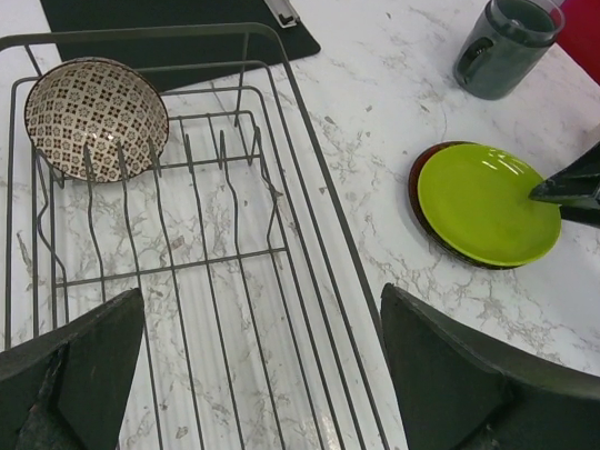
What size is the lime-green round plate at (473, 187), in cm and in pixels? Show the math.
True span ≈ 15.3 cm
Edges: (421, 171), (556, 239)
Span in pixels = sqrt((556 - 421)^2 + (239 - 171)^2) = 151 px
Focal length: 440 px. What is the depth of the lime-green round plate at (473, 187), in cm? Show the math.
Depth = focal length * true span / span in pixels = 440 * 15.3 / 151 = 44.6 cm
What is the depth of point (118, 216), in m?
0.426
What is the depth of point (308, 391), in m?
0.373
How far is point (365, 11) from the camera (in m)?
0.612
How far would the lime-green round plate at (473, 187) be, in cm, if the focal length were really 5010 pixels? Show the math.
Depth = focal length * true span / span in pixels = 5010 * 15.3 / 151 = 507.6 cm
